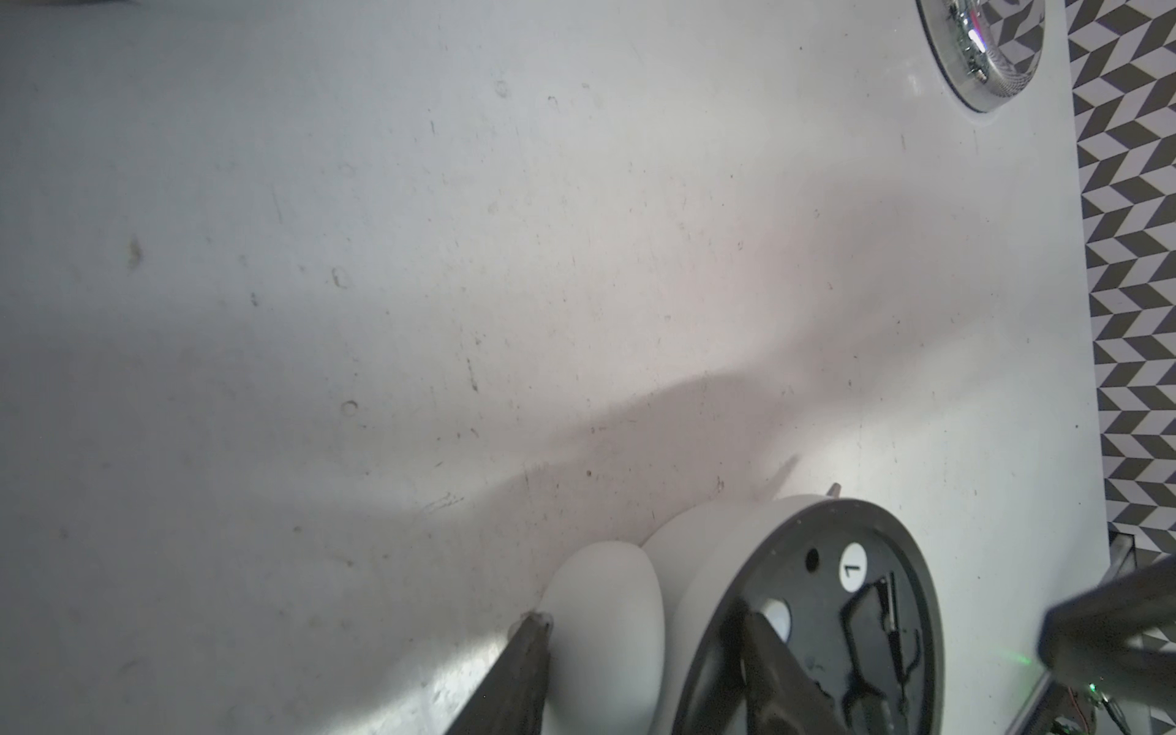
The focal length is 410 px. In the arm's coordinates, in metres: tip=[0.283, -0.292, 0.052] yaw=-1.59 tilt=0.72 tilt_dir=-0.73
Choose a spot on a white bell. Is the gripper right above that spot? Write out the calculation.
White bell: pixel (598, 648)
Going straight down, the gripper lands at: (608, 614)
Error right in the picture ~ -0.006 m
Error up in the picture ~ -0.002 m
Picture right, in the arm's axes = (cos(yaw), sin(yaw)) = (cos(-1.59), sin(-1.59)) = (-0.019, -1.000)
Picture up, in the arm's axes = (-sin(yaw), cos(yaw)) = (1.000, -0.019)
Move = error right * picture right + error up * picture up = -0.006 * (-0.019, -1.000) + (-0.002) * (1.000, -0.019) = (-0.002, 0.006) m
New position = tip + move = (0.283, -0.292) + (-0.002, 0.006) = (0.281, -0.286) m
Distance to move = sqrt((-0.002)**2 + 0.006**2) = 0.006 m
Lined up (within 0.02 m)? 0.006 < 0.02, so yes
